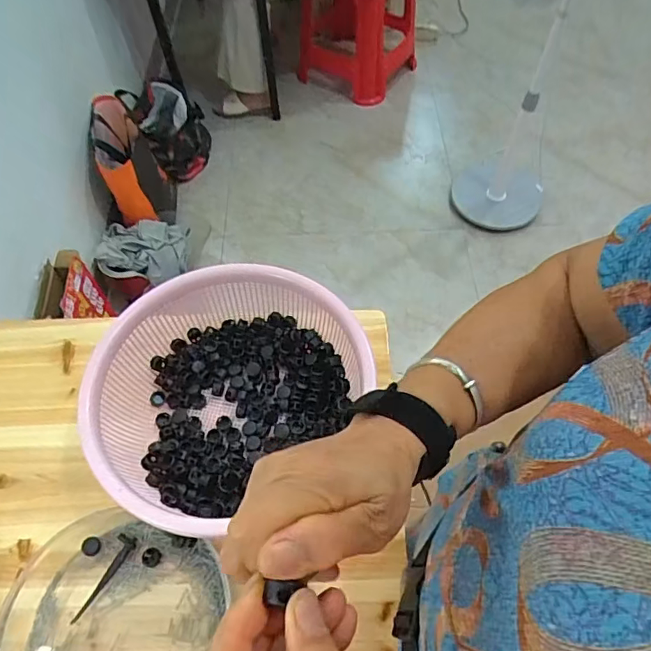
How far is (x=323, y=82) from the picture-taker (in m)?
2.038

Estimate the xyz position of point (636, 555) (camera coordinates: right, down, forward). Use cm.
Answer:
(10.8, 8.0, 18.2)

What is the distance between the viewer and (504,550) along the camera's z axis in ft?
0.864

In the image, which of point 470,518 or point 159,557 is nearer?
point 470,518

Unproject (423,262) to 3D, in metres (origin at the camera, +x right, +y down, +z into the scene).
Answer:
(0.335, -0.216, 1.785)

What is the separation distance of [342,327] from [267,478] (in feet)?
1.093

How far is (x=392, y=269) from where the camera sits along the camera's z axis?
1767mm

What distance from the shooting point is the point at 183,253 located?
1524mm

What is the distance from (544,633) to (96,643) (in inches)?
17.31

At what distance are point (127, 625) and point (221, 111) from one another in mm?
1740

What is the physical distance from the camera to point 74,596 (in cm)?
50.1

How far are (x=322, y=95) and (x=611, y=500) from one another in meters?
2.107

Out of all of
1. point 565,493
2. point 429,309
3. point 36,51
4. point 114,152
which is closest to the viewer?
point 565,493

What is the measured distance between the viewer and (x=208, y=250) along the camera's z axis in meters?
1.648

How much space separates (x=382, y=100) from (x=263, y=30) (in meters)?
0.783

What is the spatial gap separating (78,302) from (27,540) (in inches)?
31.81

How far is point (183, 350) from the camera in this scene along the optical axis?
61.2cm

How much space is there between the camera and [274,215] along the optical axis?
1.800m

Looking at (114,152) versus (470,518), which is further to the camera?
(114,152)

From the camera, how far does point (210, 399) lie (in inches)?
23.55

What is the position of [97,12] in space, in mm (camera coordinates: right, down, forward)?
(-690, -950, 1584)

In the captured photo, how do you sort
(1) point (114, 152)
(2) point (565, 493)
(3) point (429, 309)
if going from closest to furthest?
1. (2) point (565, 493)
2. (1) point (114, 152)
3. (3) point (429, 309)

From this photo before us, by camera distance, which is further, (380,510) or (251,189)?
(251,189)
